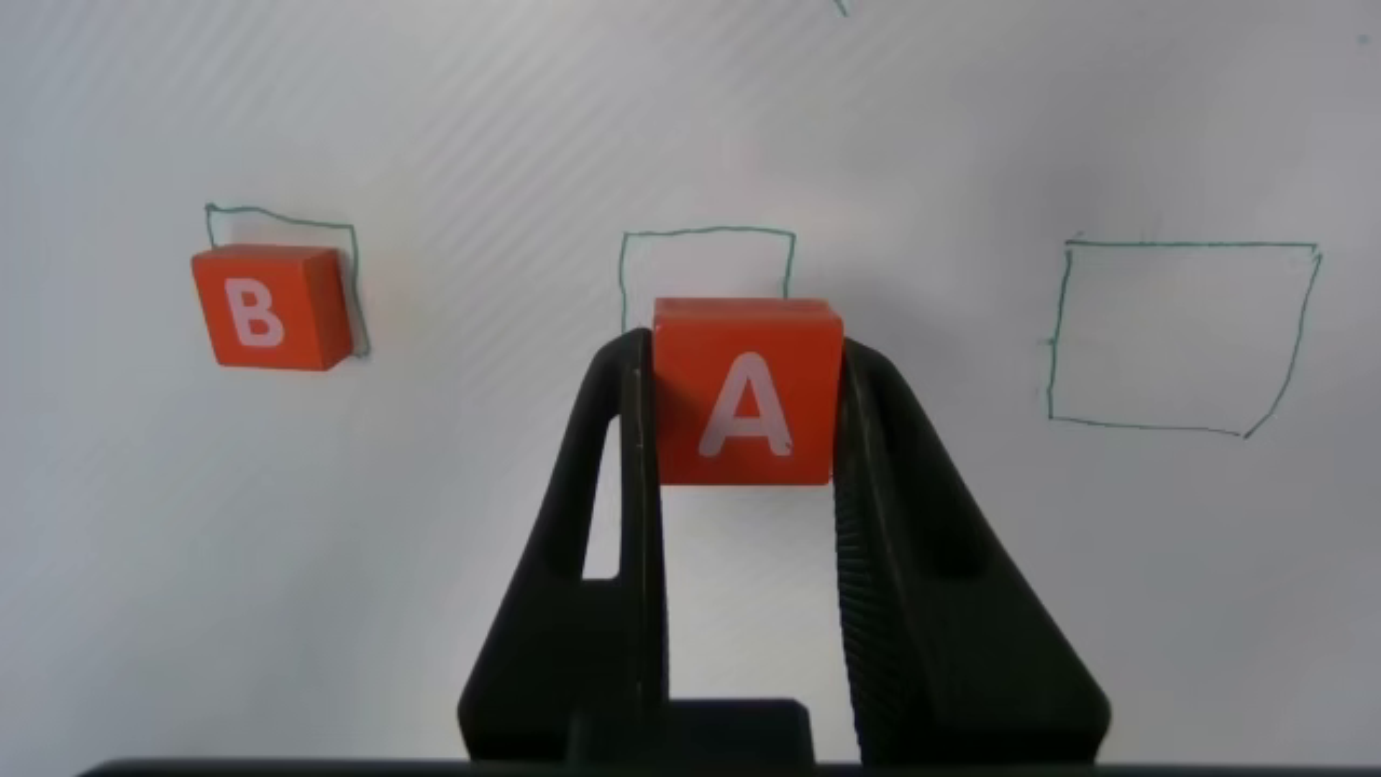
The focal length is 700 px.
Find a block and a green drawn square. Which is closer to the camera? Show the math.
Block: pixel (745, 352), depth: about 10.9 cm
Green drawn square: pixel (1075, 244), depth: about 16.4 cm
Compare the depths: 10.9 < 16.4
Closer to the camera: block
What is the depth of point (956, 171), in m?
0.160
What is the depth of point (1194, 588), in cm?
19.9
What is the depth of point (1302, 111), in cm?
14.9
